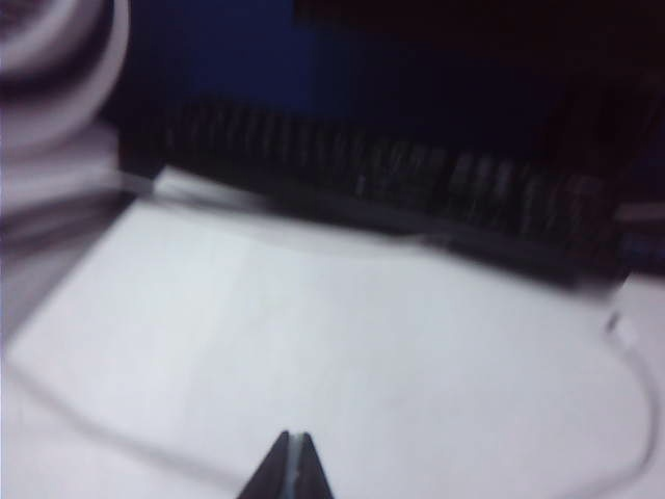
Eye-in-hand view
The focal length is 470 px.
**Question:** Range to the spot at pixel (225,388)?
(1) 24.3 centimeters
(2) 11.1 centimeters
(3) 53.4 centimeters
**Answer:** (1)

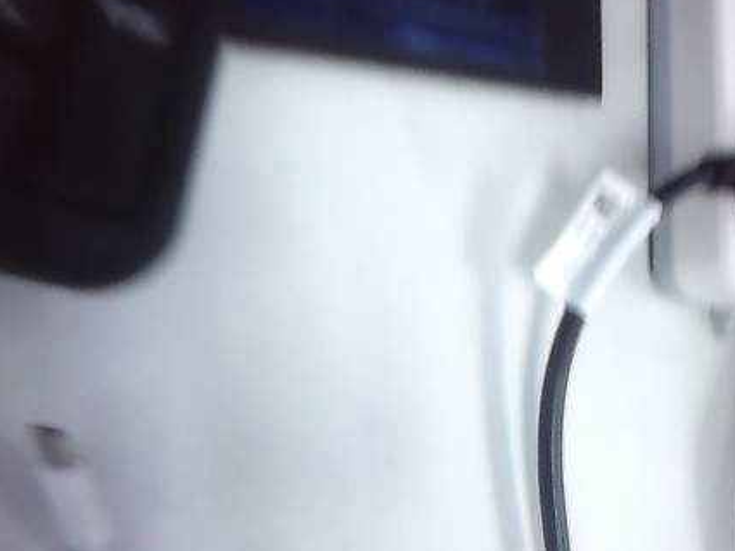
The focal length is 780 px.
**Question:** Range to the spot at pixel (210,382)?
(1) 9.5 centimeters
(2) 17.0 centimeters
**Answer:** (2)

